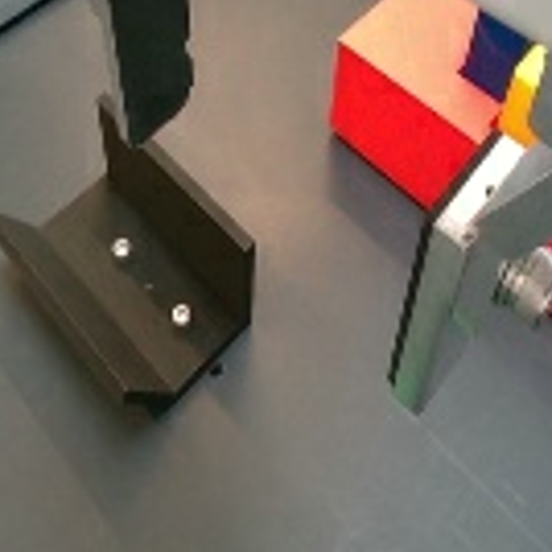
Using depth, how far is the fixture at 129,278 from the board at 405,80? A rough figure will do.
18 centimeters.
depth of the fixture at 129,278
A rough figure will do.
36 centimeters.
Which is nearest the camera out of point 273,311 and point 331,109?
Point 273,311.
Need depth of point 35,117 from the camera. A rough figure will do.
43 centimeters.
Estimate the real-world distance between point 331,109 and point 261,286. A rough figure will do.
11 centimeters.
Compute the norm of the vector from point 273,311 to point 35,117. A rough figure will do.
20 centimeters.
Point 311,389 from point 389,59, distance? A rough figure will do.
15 centimeters.
